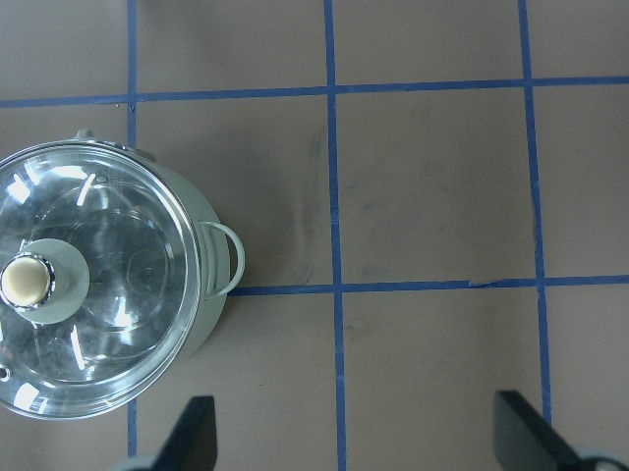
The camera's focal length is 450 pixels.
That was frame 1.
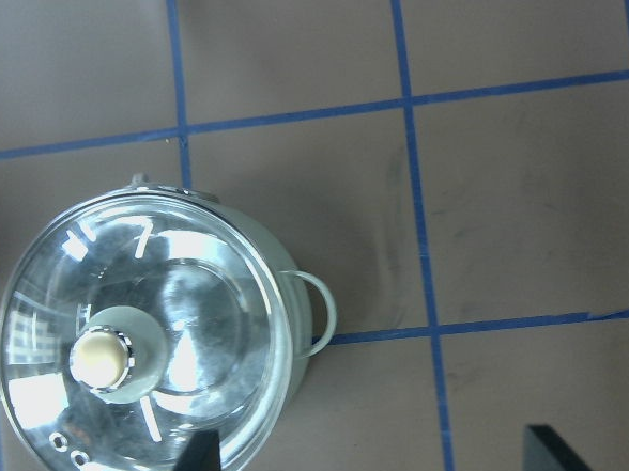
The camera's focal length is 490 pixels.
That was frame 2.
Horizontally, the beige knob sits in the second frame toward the left.
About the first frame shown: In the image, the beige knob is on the left.
